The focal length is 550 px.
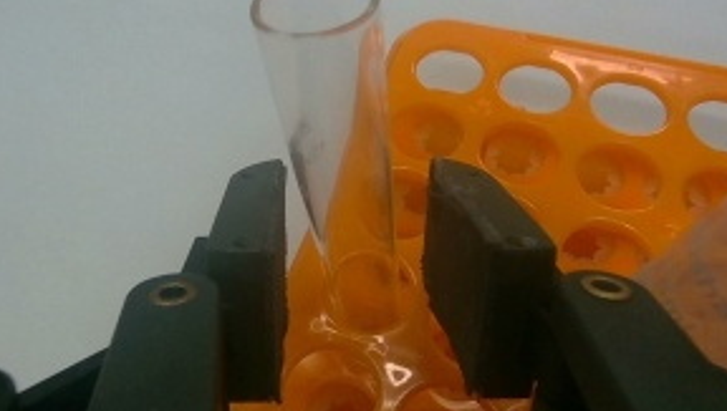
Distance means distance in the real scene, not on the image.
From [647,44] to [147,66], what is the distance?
0.20m

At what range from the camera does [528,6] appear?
234 millimetres

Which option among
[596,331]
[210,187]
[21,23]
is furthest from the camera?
[21,23]

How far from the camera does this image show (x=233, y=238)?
3.08 inches

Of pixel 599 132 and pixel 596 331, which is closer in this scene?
pixel 596 331

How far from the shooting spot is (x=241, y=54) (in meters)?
0.23

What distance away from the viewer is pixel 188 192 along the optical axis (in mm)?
189

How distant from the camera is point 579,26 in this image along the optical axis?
226mm

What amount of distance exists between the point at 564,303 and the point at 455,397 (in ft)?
0.14

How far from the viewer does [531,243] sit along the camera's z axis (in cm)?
7.5

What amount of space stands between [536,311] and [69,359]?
0.467 feet

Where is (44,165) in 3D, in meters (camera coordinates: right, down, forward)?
(-0.121, -0.015, 0.198)

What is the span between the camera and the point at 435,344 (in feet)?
0.36

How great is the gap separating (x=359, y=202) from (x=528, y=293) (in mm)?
28

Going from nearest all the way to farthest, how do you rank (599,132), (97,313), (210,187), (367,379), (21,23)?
1. (367,379)
2. (599,132)
3. (97,313)
4. (210,187)
5. (21,23)

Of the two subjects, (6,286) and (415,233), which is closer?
(415,233)

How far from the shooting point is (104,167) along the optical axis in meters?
0.20

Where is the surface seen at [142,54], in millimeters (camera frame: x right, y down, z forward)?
(-95, -65, 228)

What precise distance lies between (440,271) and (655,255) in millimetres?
55

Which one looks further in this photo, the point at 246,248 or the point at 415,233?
the point at 415,233

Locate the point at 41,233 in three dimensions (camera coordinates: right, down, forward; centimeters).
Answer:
(-11.2, 1.0, 18.2)

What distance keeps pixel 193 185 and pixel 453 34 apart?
10.1 centimetres

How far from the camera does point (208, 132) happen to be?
0.669 feet
